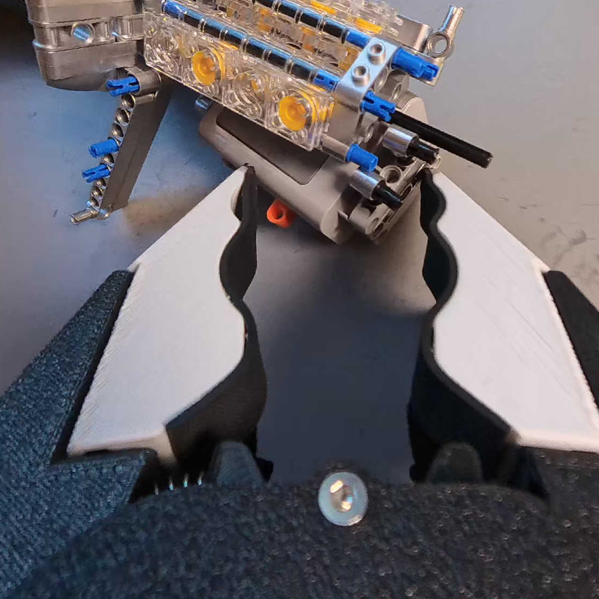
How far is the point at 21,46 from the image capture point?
0.881 feet

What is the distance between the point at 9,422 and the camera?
0.073 m

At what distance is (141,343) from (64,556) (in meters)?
0.033

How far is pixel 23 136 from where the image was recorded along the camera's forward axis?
254 millimetres

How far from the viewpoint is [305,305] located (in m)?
0.169

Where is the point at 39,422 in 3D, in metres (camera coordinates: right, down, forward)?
(-0.037, 0.016, 0.073)

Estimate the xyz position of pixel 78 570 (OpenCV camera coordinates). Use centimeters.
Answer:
(-2.2, 2.7, 5.5)

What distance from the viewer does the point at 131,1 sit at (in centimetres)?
12.7

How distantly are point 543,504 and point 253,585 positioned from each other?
1.33 inches

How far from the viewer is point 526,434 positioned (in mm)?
64

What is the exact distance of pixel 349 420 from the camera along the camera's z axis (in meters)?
0.157

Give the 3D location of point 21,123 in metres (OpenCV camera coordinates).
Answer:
(-0.160, -0.107, 0.256)

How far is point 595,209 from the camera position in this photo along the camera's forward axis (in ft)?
0.424

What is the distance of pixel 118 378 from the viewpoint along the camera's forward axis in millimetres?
77
